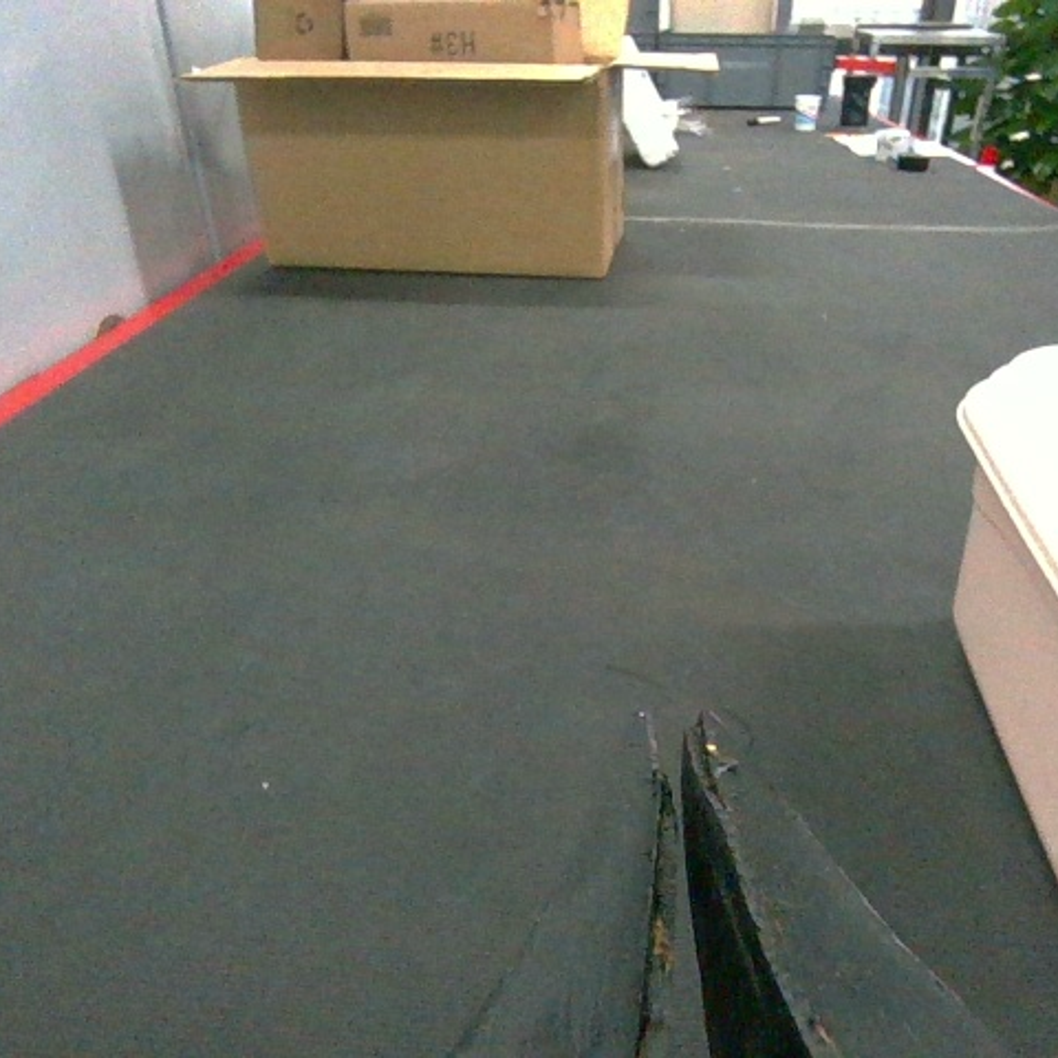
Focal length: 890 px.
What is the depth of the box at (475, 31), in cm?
108.5
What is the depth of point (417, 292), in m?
1.113
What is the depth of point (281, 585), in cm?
57.1
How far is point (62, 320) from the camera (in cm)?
94.0
